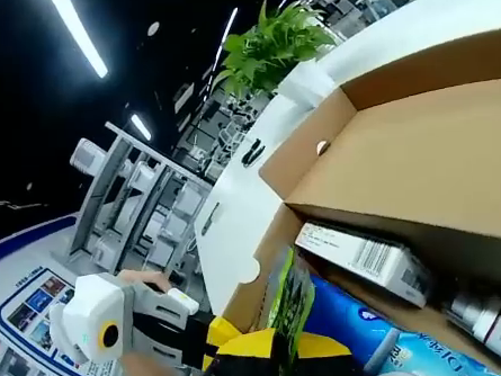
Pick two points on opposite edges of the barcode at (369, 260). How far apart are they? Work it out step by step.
Real size ≈ 1.8 cm
Edge pixels: (366, 270), (376, 242)
Apparent size = √((376 - 366)² + (270 - 242)²) = 30 px
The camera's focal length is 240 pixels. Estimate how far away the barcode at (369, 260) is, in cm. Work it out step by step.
Depth = focal length × real size / apparent size = 240 × 1.8 / 30 = 14.4 cm
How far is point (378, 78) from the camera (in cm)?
19.1
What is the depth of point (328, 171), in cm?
20.3
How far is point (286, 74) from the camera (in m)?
0.559
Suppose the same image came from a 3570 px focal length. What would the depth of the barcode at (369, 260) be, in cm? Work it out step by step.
Depth = focal length × real size / apparent size = 3570 × 1.8 / 30 = 214.2 cm
